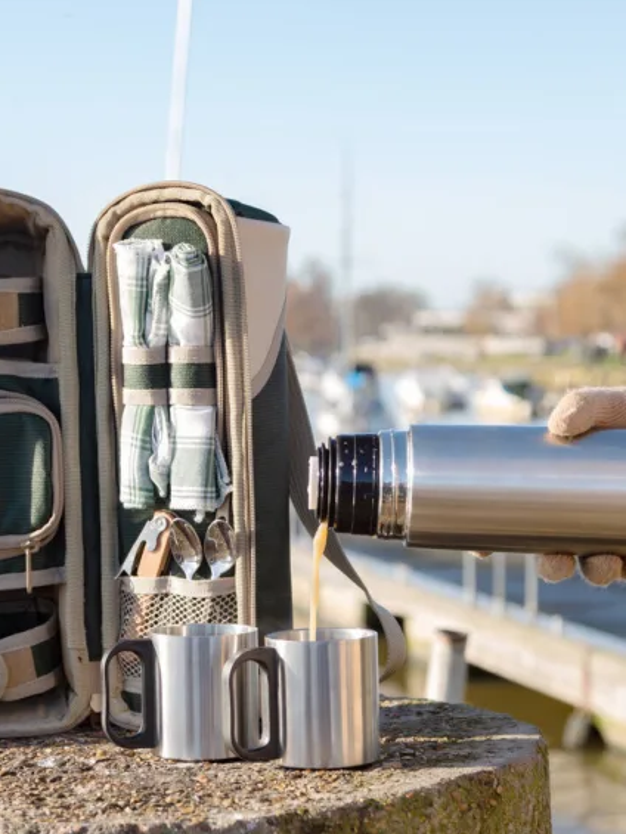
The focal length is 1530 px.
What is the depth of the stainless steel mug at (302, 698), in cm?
284.8
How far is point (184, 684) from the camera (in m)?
2.965
